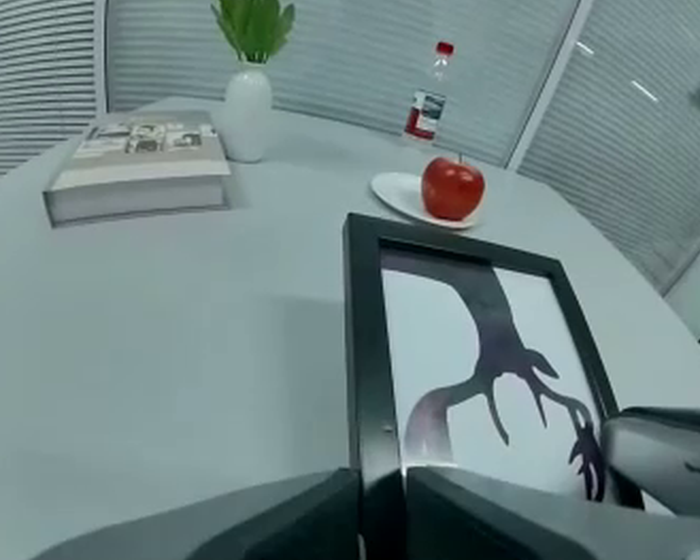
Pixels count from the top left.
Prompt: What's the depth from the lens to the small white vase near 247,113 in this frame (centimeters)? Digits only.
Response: 38.2

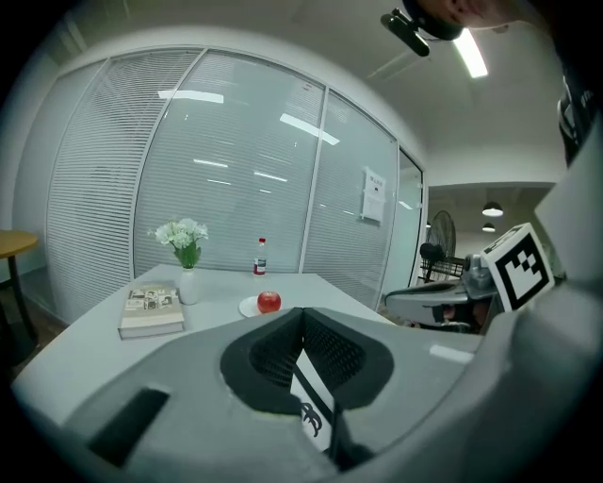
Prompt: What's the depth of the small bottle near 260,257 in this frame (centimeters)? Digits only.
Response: 73.2

